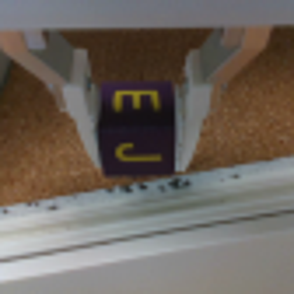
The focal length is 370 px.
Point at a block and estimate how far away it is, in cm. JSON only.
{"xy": [134, 127], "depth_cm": 17.0}
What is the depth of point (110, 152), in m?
0.18
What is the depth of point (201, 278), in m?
0.23
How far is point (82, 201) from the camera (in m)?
0.23
